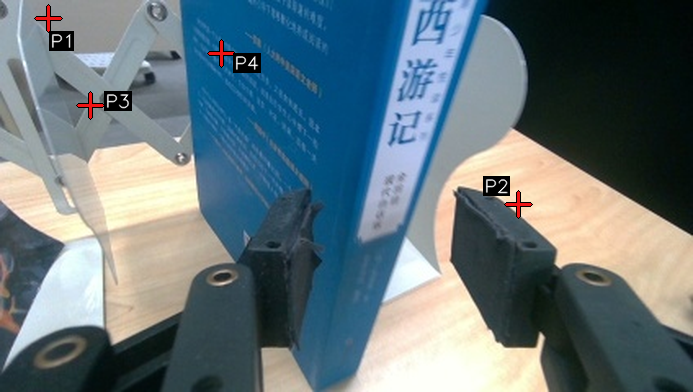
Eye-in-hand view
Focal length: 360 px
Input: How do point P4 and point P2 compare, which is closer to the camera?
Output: Point P4 is nearer.
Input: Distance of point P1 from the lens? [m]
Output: Around 1.049 meters.
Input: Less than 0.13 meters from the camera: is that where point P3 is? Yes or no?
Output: No.
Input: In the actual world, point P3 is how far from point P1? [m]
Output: Around 1.216 meters, point to point.
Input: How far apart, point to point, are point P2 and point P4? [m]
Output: My estimate is 0.318 meters.
